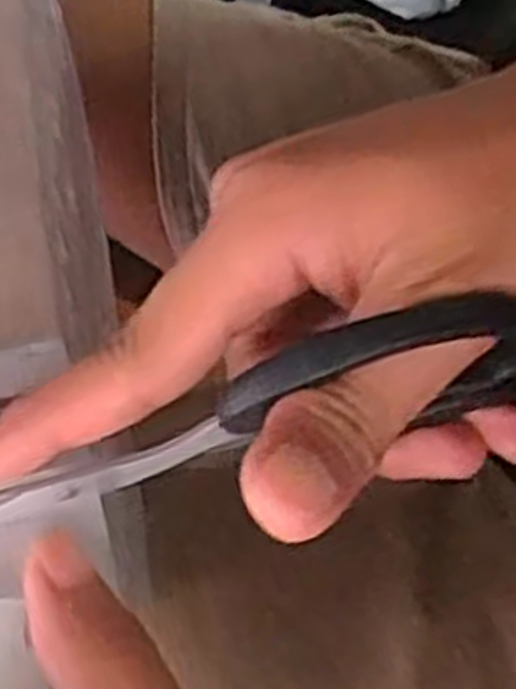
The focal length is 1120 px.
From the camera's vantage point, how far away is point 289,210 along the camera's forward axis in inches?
8.64

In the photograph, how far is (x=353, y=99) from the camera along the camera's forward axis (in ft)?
1.527

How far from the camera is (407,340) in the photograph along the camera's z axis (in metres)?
0.211

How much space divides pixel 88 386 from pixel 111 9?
0.264 m

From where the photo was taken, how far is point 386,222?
0.219 m

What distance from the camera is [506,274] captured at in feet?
0.720

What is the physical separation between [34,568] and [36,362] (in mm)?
50

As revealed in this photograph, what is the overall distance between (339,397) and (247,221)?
40 mm

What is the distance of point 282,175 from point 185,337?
0.126ft

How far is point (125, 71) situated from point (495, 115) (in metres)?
0.232

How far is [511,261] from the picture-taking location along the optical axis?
0.723 feet

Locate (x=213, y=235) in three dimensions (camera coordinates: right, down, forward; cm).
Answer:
(-0.9, -2.2, 22.4)

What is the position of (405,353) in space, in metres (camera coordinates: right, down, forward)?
(0.028, 0.001, 0.211)

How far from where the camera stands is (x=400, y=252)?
0.718ft

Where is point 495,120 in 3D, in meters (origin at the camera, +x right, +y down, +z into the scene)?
(0.048, -0.046, 0.226)

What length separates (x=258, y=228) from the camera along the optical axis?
22.1cm

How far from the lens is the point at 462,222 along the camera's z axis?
0.719ft

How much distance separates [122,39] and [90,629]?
0.273m
